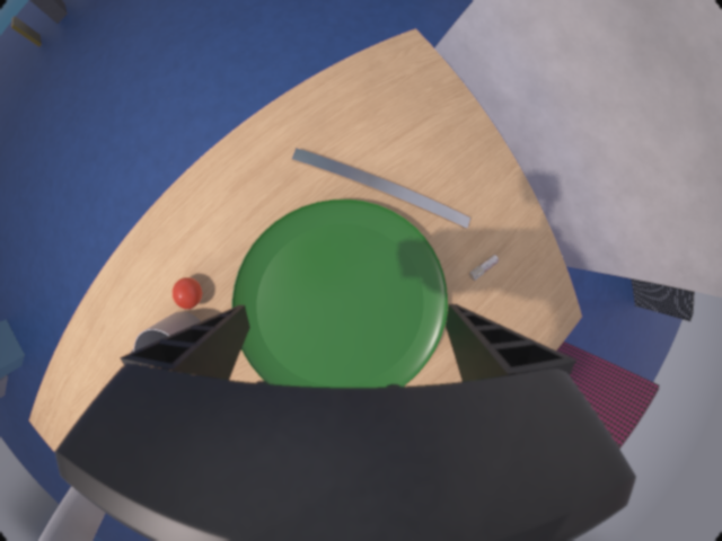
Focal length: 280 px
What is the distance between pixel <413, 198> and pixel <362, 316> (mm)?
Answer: 163
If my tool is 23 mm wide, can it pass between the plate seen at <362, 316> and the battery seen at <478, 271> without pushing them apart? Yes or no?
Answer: yes
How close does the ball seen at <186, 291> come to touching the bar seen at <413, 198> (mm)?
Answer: 187
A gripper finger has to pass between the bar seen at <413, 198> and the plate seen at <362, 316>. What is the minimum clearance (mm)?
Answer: 22
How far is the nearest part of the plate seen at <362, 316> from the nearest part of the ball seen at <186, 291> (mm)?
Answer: 41
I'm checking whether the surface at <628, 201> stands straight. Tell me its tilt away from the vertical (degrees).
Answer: 0
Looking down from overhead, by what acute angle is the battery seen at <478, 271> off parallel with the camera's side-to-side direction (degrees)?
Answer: 32
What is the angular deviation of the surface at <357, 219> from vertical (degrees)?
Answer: 69
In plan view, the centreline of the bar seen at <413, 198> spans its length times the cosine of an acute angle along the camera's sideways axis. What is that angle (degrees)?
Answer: 19
